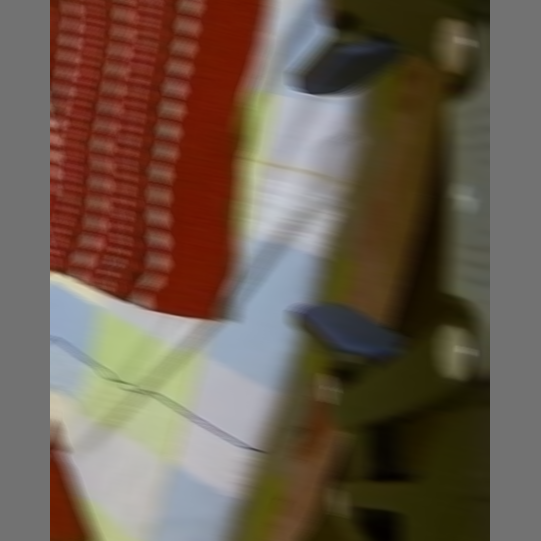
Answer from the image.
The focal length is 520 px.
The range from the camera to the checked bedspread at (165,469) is 23.3 in.
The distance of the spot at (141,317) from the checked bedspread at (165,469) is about 7.4 in.
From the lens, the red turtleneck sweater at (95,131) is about 23.5 in away.
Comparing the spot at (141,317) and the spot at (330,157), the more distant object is the spot at (141,317).
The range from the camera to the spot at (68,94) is 24.2 in.
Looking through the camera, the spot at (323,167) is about 19.2 in away.
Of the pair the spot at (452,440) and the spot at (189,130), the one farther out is the spot at (189,130).
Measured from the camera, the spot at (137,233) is 22.7 in away.
